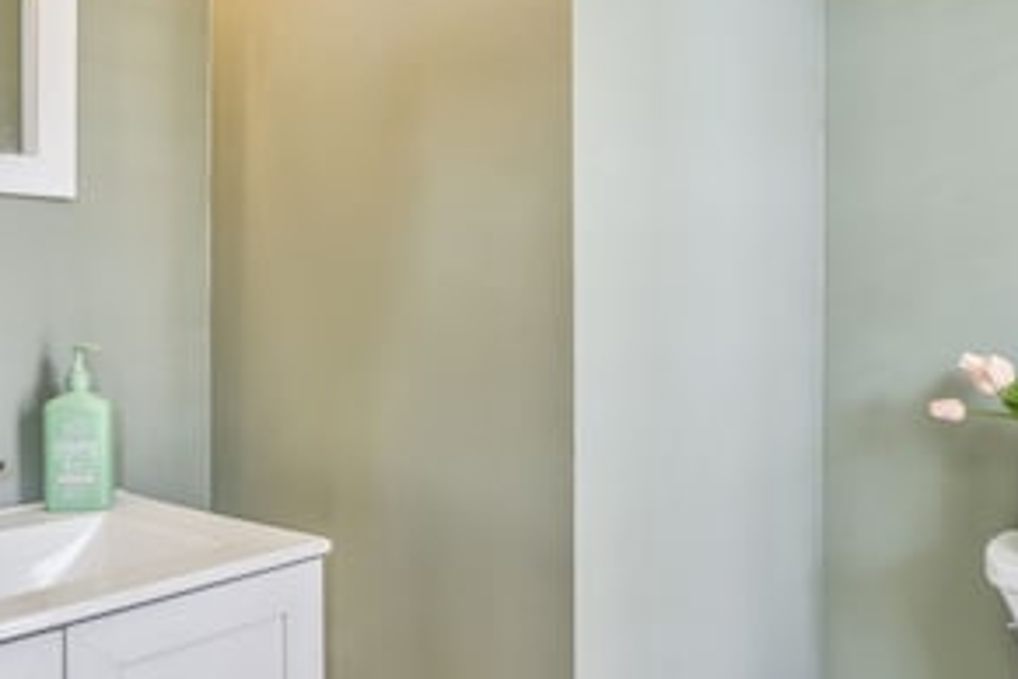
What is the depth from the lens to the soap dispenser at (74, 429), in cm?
134.6
